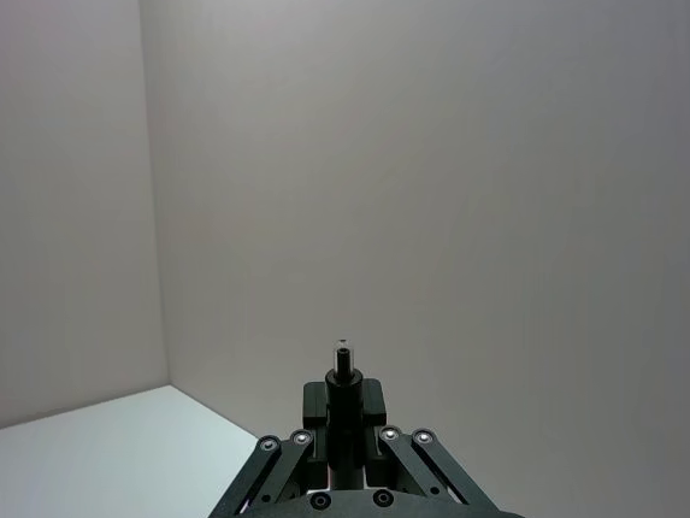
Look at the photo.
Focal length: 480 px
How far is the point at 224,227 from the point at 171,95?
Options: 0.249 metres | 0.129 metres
0.249 metres
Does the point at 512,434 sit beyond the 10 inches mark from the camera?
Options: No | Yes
Yes
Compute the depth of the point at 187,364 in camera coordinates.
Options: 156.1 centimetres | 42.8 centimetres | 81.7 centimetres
81.7 centimetres
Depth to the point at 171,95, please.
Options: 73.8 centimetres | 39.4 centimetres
73.8 centimetres
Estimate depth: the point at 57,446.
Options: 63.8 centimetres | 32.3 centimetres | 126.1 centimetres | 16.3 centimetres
63.8 centimetres
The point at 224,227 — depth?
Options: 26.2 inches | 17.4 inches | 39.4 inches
26.2 inches
